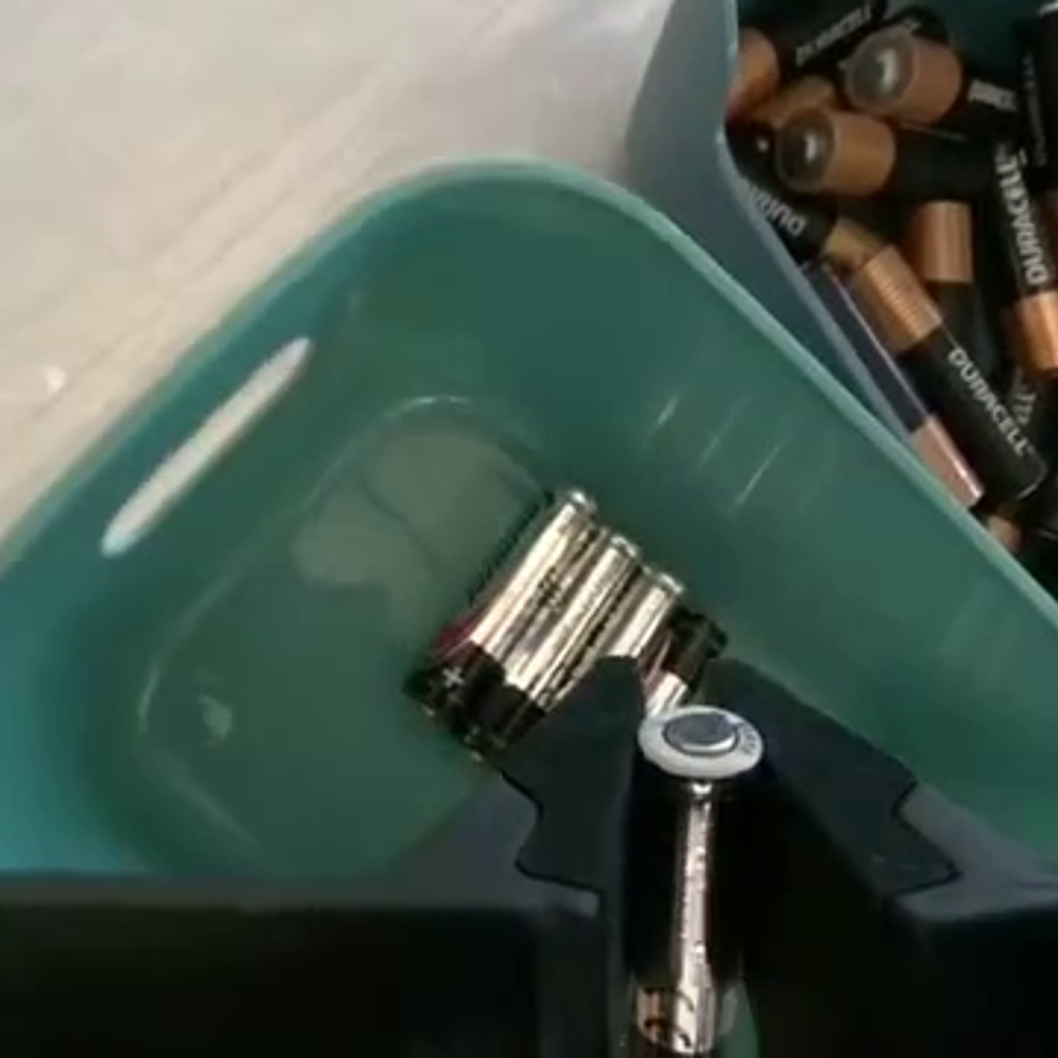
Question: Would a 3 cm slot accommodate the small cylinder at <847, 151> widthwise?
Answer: yep

